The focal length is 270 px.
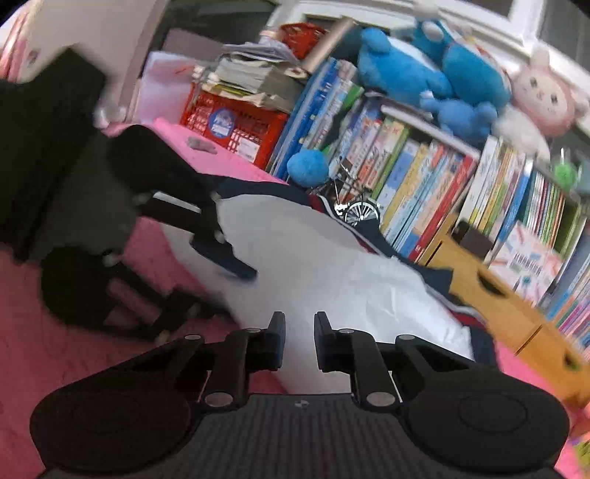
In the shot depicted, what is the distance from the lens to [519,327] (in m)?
0.331

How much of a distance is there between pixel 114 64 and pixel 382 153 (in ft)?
2.138

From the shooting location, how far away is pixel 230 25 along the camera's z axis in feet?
1.988

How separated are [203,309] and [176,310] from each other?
0.023 meters

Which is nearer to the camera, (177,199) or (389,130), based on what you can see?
(177,199)

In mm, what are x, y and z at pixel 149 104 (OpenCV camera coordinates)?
(-398, -400, 571)

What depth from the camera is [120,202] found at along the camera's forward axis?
14.0 centimetres

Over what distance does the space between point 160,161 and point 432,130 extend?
0.426 m

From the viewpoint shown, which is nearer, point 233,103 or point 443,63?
point 443,63

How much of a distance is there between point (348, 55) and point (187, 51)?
1.465 ft

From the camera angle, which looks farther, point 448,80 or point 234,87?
point 234,87

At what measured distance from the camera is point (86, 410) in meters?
0.041

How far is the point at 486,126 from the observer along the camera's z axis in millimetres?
365

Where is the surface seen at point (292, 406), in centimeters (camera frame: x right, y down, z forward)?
(-0.2, 3.3, 5.5)

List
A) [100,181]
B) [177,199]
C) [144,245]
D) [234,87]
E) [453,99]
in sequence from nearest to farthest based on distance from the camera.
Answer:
[100,181] → [177,199] → [144,245] → [453,99] → [234,87]

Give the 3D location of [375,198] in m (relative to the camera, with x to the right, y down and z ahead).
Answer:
(0.138, -0.107, 0.493)

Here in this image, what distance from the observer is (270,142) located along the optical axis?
52.6 centimetres

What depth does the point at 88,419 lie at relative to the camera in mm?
39

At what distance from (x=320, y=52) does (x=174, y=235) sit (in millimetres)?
450

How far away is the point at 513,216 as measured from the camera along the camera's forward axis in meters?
0.375

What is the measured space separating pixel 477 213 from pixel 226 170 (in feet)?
1.504

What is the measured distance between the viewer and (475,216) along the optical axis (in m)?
0.415

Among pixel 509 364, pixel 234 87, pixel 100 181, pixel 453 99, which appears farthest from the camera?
pixel 234 87
